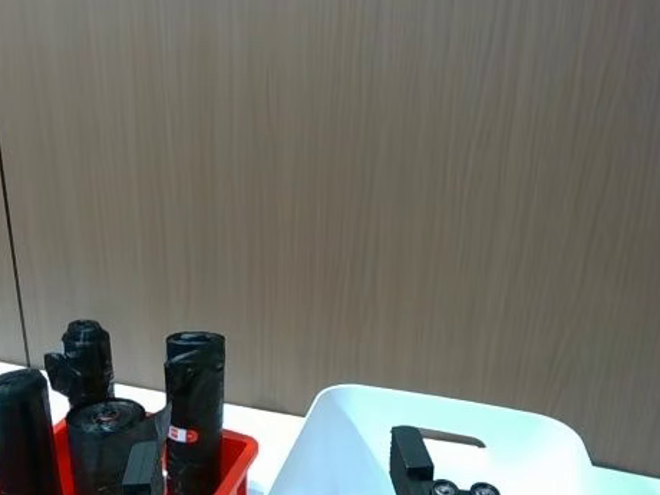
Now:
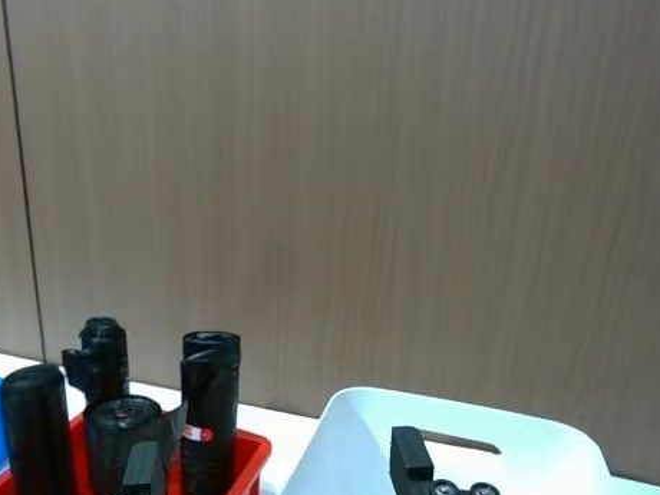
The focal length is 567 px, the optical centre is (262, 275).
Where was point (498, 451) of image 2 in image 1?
[483, 444]
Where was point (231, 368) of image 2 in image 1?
[216, 368]
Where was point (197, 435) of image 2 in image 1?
[182, 436]
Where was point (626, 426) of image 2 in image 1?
[608, 417]
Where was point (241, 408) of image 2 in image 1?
[227, 408]
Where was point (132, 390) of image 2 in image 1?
[117, 393]
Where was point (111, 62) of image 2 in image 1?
[89, 62]
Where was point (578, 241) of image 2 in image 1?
[558, 235]
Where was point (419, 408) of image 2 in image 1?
[406, 404]
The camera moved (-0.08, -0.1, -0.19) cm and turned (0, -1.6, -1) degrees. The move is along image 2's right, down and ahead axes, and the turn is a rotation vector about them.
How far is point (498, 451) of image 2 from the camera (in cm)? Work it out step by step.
Same point in image 1: (483, 444)
Lens distortion: small
Without the rotation = (483, 444) rotated by (0, 1.6, 1) degrees = (498, 450)
Disparity in y = 450 - 451 = -1 px, too small to triangulate
Depth by eye ≈ 46.2 cm
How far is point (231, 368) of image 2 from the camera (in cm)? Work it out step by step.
Same point in image 1: (216, 368)
Lens distortion: small
Without the rotation = (216, 368) rotated by (0, 1.6, 1) degrees = (230, 367)
Disparity in x = 230 - 231 = -1 px, too small to triangulate
Depth by eye ≈ 43.9 cm
